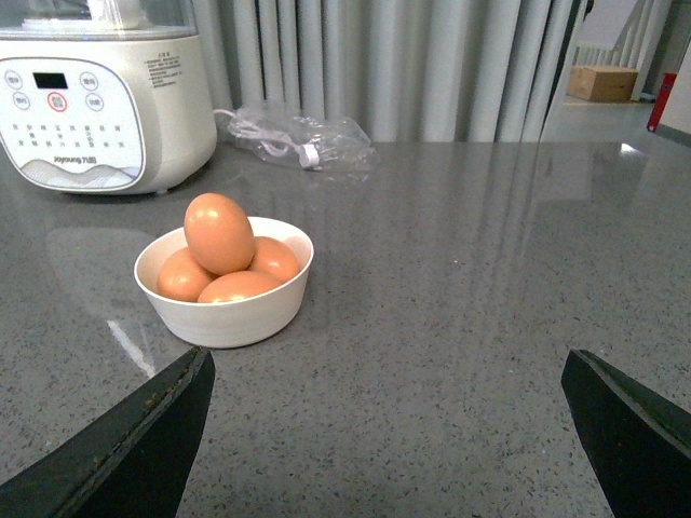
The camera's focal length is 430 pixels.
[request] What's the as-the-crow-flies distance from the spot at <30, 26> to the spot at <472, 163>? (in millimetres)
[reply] approx. 549 mm
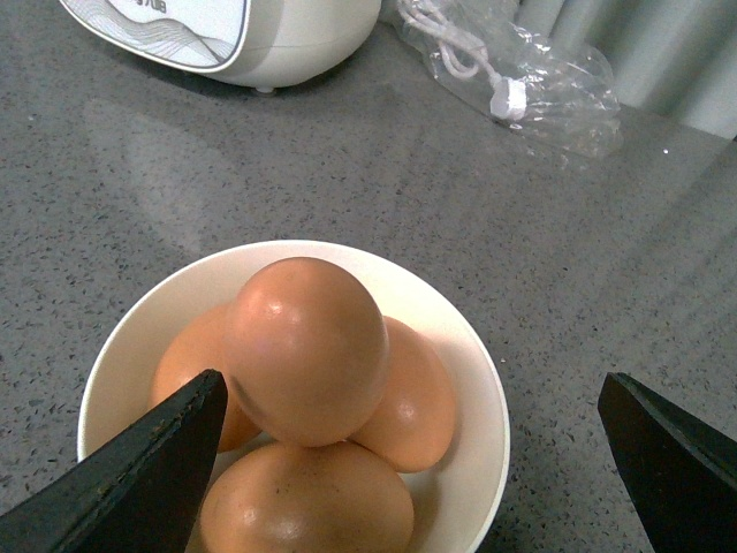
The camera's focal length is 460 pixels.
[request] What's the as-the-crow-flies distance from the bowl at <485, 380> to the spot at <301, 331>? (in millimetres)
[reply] approx. 72 mm
